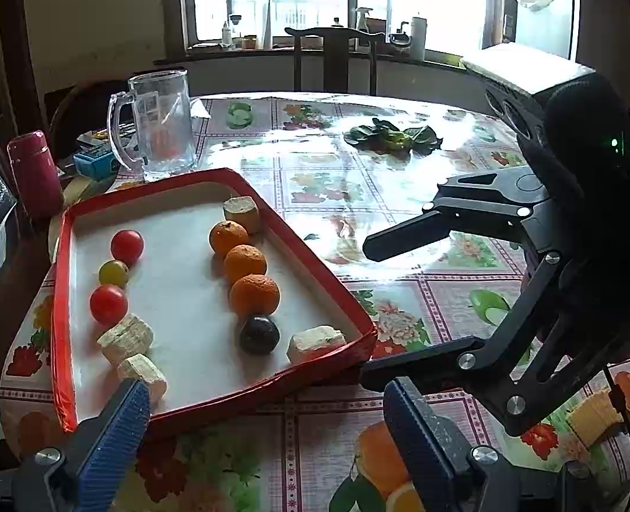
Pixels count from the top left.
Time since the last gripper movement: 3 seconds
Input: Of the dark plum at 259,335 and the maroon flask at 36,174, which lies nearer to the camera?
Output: the dark plum
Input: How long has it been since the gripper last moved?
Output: It has been 3 seconds since the gripper last moved.
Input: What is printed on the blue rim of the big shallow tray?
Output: The tray's rim is red, not blue, and it looks plain.
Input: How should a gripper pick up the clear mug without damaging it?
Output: Grip it gently by the handle or around the body and keep it upright, since glass can break.
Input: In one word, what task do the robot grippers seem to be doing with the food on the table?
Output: Sorting
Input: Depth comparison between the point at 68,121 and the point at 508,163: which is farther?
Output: The point at 68,121 is the farther one.
